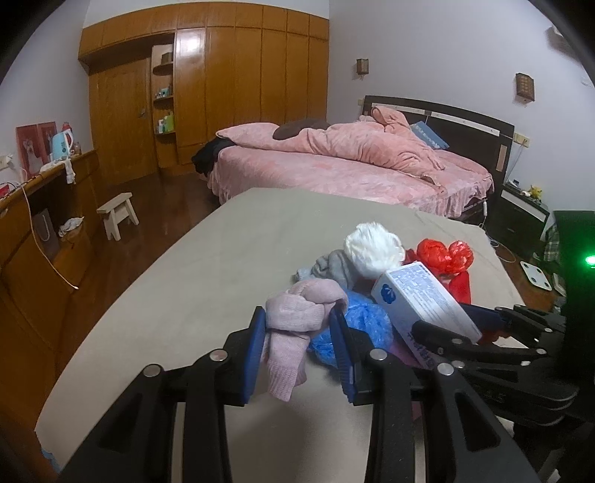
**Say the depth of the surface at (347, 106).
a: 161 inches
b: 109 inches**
b: 109 inches

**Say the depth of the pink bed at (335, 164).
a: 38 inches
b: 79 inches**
a: 38 inches

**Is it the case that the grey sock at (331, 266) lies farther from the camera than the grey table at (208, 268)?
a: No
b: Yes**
a: No

